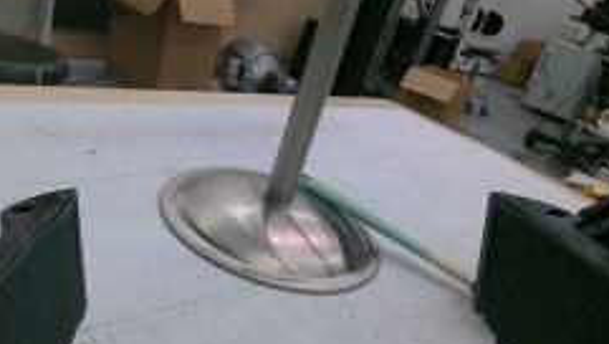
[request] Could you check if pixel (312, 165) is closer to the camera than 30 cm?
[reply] nope
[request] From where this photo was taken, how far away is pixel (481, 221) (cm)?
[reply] 49.5 cm
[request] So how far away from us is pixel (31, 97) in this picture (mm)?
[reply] 428 mm
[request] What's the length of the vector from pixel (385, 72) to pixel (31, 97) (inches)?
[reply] 140.7 in
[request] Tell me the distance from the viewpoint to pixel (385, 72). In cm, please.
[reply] 386.7 cm
